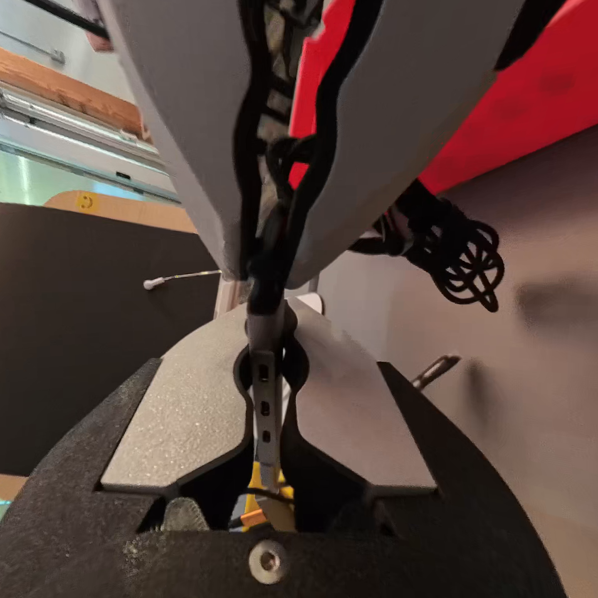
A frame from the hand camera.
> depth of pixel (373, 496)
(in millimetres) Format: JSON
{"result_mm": 61}
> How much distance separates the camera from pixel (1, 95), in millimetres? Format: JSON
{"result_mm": 3598}
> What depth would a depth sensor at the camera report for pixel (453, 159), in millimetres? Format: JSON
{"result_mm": 271}
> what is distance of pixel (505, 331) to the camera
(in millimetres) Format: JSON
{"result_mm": 247}
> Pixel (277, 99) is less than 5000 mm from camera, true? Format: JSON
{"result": true}
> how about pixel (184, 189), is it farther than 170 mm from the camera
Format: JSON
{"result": false}
